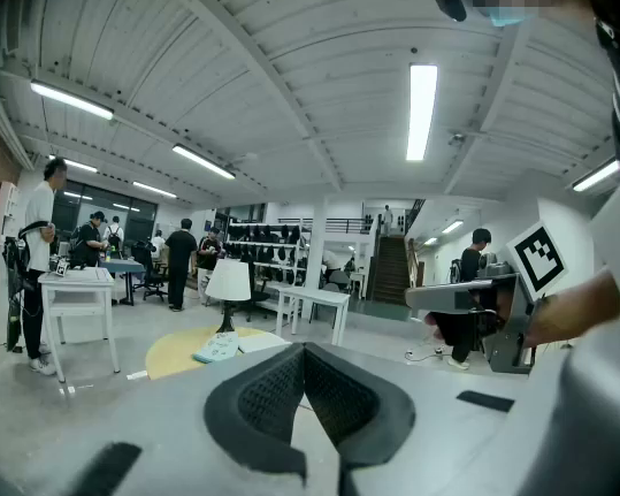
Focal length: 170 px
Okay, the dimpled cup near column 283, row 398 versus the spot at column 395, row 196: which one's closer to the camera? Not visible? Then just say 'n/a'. n/a
